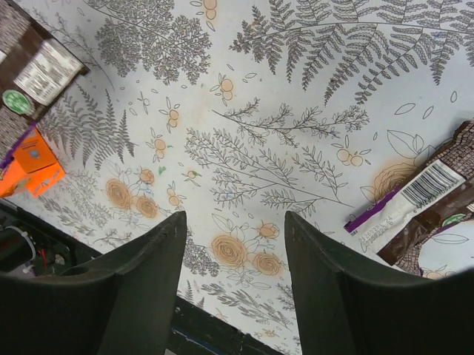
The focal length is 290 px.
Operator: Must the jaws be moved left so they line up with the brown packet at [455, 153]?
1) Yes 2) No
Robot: 2)
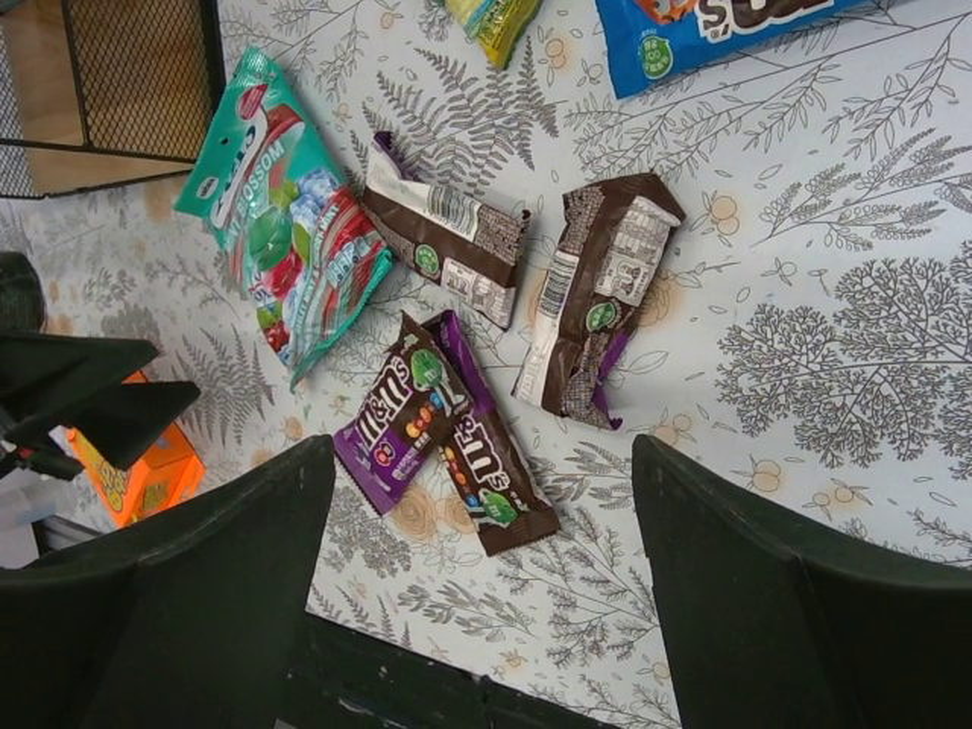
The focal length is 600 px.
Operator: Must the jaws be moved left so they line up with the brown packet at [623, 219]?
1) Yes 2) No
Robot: 2)
